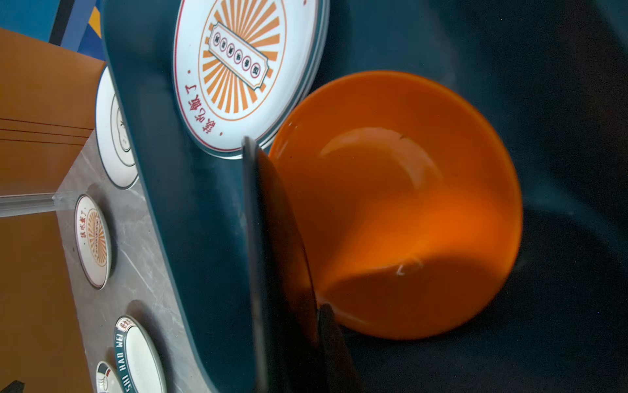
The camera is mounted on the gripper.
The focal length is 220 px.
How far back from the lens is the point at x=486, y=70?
The point at x=486, y=70 sits about 113mm away.
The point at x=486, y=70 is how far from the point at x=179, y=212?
That's roughly 231mm.
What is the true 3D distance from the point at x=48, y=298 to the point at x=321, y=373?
About 909mm.
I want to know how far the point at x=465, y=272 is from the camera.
The point at x=465, y=272 sits about 113mm away.
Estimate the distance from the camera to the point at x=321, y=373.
63mm from the camera.
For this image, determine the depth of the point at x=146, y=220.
348mm, roughly.
